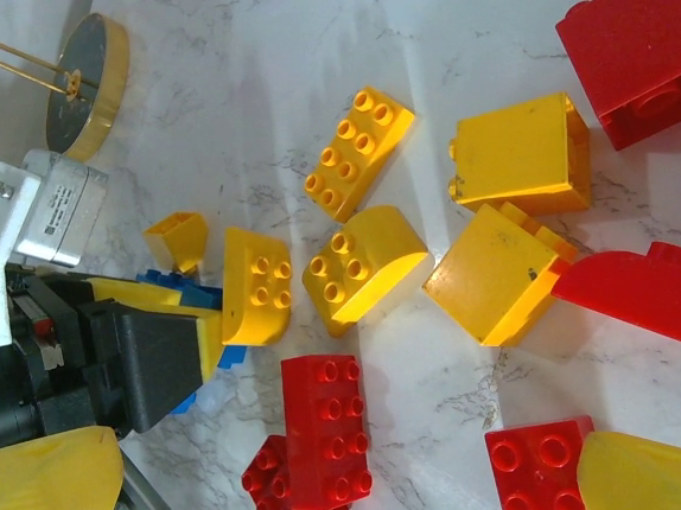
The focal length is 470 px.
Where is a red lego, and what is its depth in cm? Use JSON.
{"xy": [644, 56], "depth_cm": 13.5}
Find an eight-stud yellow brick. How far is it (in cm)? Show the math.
Location: (375, 125)
Edge pixels: (320, 205), (391, 98)
Size in the image = sqrt((391 - 320)^2 + (205 - 98)^2) = 128 px
Real size ≈ 6.2 cm
Depth = focal length * real size / size in the image = 470 * 6.2 / 128 = 22.8 cm
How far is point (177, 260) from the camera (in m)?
0.306
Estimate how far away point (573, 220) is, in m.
0.171
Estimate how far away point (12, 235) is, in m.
0.174
